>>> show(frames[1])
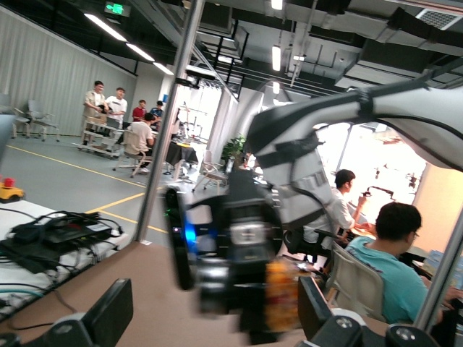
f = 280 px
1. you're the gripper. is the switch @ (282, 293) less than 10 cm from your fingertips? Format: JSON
{"value": true}
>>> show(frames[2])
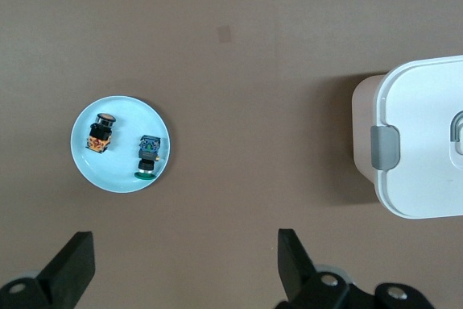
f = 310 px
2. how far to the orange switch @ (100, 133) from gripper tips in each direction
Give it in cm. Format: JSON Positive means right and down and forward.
{"right_cm": -18.3, "down_cm": -0.1, "forward_cm": 40.0}
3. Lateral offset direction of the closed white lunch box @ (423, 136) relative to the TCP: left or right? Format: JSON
{"value": "right"}
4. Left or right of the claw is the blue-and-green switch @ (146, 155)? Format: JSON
{"value": "left"}
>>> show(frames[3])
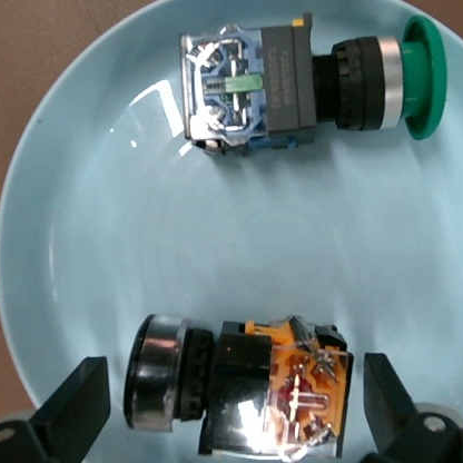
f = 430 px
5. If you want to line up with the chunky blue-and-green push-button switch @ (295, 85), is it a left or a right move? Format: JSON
{"value": "right"}
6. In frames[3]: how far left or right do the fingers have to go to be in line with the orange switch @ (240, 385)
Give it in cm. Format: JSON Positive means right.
{"right_cm": 0.3}
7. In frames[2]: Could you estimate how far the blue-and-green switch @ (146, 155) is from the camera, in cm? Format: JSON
{"value_cm": 56.9}
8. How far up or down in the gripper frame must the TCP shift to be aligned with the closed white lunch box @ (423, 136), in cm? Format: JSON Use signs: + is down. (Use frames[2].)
{"down_cm": -1.2}
